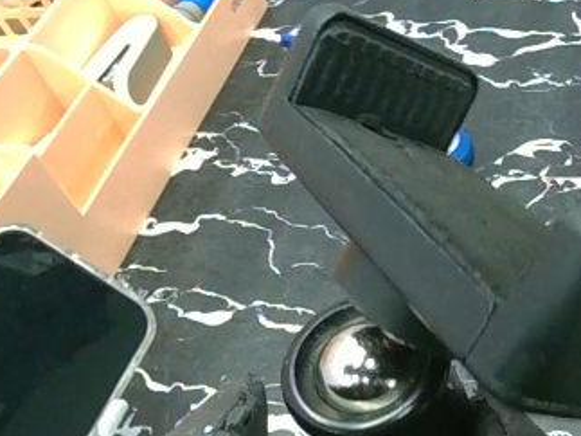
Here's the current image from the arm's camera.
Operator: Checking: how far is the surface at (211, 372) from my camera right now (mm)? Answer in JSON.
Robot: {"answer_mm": 380}
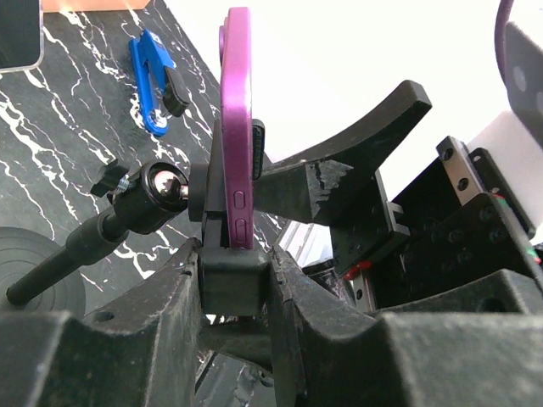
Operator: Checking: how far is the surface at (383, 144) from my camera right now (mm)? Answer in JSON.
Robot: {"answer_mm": 195}
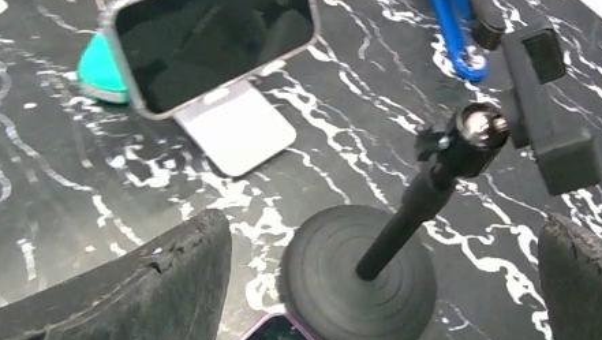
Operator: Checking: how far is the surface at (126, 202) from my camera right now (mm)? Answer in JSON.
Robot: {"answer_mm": 418}
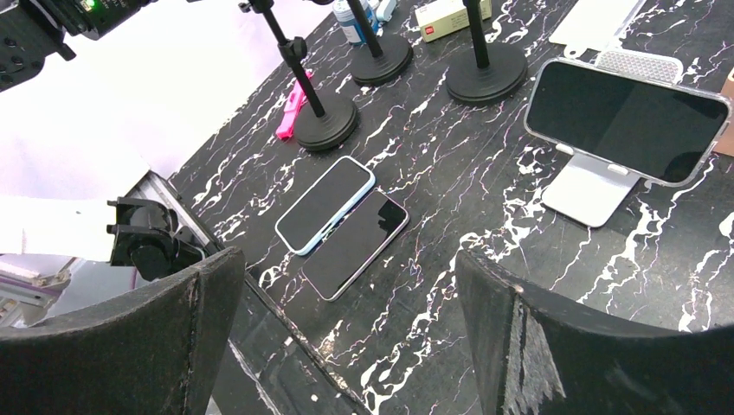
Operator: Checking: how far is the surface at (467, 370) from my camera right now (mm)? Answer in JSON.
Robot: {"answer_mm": 356}
